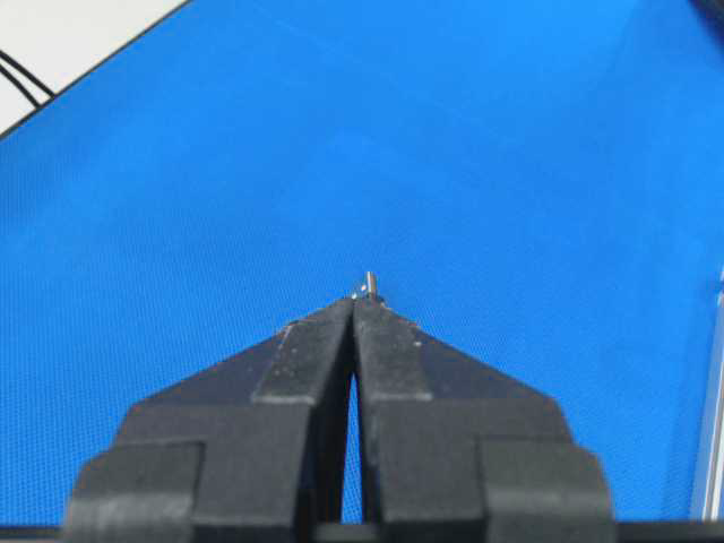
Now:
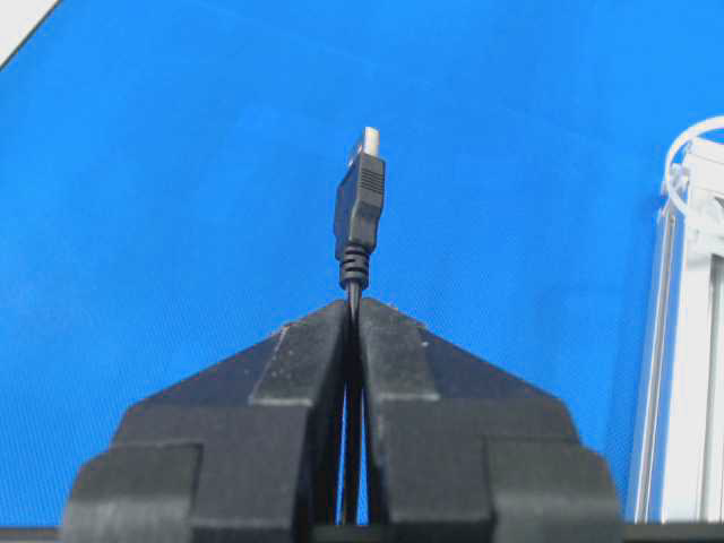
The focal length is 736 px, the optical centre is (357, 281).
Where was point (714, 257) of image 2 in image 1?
out of view
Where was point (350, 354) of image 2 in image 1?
on the gripper
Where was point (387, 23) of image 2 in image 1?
[474, 87]
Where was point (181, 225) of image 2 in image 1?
[266, 220]
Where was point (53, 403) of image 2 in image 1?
[121, 356]
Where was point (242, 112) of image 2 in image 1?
[334, 135]
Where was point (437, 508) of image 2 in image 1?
on the gripper
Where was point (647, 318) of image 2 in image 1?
[706, 389]
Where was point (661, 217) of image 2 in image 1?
[720, 301]
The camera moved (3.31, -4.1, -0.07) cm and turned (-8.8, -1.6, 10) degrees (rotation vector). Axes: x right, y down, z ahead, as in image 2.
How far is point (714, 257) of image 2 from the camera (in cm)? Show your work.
Match in image 1: out of view, so can't triangulate
Depth ≈ 27.7 cm
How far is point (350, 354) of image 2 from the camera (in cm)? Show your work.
Match in image 1: it moves with the camera, so can't triangulate
Depth ≈ 14.0 cm
